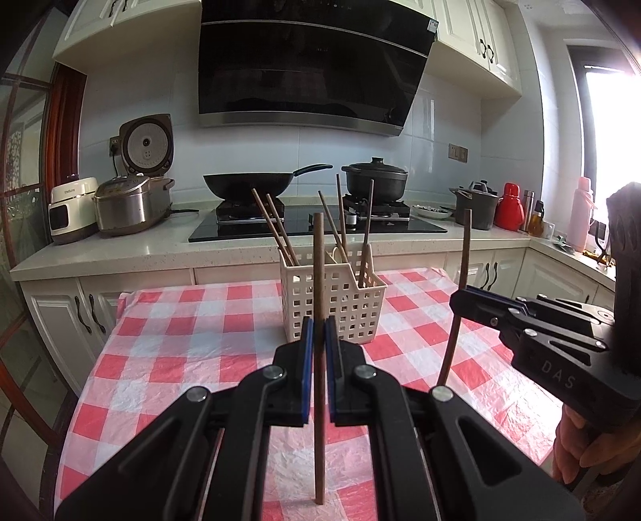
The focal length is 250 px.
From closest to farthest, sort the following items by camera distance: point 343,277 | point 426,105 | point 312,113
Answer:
1. point 343,277
2. point 312,113
3. point 426,105

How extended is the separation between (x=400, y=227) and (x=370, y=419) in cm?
76.2

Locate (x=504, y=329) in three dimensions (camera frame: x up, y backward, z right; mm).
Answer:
(-37, -109, 106)

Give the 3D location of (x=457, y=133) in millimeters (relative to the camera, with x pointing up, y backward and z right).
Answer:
(806, -1204, 856)

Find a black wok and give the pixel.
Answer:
[248,184]

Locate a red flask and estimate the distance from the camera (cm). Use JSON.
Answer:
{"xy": [509, 206], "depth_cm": 94.2}

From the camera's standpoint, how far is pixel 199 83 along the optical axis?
66.2cm

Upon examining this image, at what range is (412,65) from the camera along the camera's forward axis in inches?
28.99

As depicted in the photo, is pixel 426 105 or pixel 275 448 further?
pixel 426 105

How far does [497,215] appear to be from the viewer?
1.019 metres

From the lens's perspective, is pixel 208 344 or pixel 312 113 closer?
pixel 208 344

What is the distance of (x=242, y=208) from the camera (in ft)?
2.383

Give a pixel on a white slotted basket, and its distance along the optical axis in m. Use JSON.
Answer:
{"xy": [354, 307], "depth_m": 0.357}

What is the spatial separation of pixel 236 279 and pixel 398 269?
0.439m

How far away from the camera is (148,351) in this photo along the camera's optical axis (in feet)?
1.060

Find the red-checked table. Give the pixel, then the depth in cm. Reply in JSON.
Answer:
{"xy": [180, 340], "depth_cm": 36.3}

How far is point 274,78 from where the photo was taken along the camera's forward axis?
73.1 cm

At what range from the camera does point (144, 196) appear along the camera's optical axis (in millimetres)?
632

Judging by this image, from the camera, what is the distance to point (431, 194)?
51.70 inches

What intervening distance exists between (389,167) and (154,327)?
0.848m

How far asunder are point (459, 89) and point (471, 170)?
0.555 meters

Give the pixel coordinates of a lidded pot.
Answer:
[373,180]
